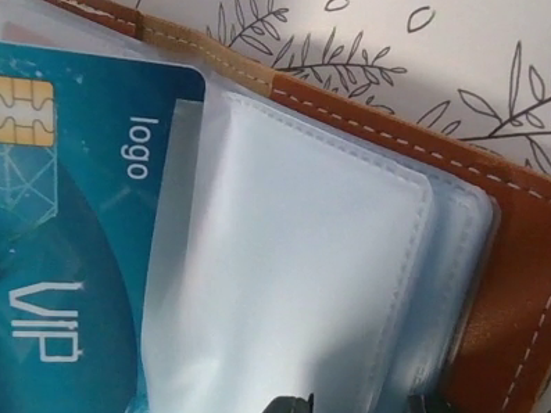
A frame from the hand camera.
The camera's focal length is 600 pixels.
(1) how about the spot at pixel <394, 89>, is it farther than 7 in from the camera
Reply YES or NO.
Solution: NO
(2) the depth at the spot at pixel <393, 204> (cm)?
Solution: 8.6 cm
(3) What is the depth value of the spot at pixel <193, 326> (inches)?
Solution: 4.7 in
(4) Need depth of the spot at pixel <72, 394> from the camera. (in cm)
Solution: 12.7 cm
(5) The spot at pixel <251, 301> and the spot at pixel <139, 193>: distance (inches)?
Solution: 1.1 in
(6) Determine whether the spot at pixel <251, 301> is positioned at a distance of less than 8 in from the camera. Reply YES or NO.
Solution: YES
